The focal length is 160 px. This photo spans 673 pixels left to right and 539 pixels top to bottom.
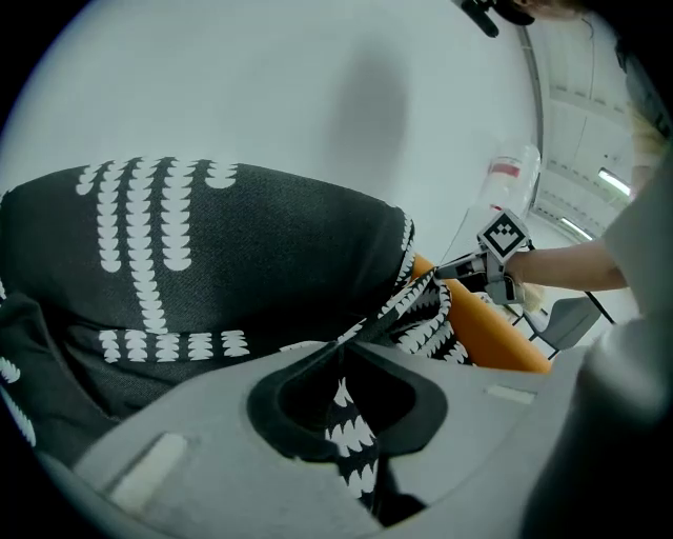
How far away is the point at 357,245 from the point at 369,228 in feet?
0.17

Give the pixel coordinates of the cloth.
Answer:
(352, 443)

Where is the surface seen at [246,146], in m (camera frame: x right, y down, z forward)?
(-0.165, -0.213, 0.221)

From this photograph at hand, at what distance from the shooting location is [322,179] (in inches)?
12.66

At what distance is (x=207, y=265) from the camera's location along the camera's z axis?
8.32 inches

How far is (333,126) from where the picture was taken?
0.27 meters

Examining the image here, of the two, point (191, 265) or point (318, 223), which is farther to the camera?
point (318, 223)

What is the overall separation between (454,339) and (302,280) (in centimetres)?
38.2

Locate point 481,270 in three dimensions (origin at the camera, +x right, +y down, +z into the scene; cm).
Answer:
(25.5, 0.7, 23.1)

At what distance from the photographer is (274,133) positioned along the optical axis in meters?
0.23

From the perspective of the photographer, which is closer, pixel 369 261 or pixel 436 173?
pixel 369 261

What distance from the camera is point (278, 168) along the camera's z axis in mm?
269

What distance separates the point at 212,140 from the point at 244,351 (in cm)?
37.7

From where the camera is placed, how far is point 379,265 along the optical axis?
40.6cm

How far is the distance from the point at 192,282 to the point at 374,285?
398 mm

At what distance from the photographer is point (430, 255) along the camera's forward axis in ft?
2.48

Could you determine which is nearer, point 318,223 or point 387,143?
point 318,223

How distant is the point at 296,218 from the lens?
26.8 centimetres
